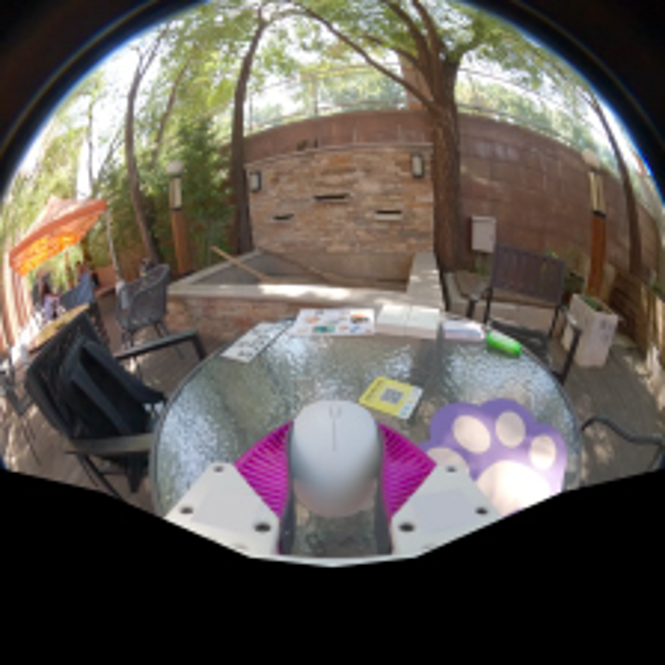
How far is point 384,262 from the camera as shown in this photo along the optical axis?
323.4 cm

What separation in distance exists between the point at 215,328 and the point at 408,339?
2020 millimetres

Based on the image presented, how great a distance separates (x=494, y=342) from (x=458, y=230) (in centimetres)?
283.4

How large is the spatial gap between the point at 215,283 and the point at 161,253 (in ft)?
6.623

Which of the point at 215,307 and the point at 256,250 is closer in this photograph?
the point at 215,307

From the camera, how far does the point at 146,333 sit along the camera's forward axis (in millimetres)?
2479

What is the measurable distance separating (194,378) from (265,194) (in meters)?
3.590

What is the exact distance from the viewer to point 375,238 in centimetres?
317.1

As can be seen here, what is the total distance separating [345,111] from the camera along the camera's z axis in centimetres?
261.7

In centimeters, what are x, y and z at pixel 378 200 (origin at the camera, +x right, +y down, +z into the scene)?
(56.9, -164.1, 292.4)

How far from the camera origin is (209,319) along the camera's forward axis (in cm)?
216.3

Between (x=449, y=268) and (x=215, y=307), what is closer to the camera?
(x=215, y=307)

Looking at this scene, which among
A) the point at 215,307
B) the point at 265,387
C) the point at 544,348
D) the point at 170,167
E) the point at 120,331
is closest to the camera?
the point at 265,387

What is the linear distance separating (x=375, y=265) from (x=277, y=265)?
147.8cm

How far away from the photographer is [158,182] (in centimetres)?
242.0

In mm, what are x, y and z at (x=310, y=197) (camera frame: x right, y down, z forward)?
(-307, -1812, 3172)

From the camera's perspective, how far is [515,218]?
2.554 meters

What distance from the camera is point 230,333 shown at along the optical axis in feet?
7.067

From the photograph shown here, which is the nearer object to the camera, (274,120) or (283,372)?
(283,372)

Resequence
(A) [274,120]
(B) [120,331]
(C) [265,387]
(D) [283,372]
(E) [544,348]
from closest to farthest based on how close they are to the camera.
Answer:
1. (C) [265,387]
2. (D) [283,372]
3. (E) [544,348]
4. (B) [120,331]
5. (A) [274,120]

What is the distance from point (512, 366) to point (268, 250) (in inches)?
149.87

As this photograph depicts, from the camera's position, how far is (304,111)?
2.755 meters

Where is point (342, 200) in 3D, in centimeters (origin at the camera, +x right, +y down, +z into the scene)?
(12.8, -169.9, 306.3)
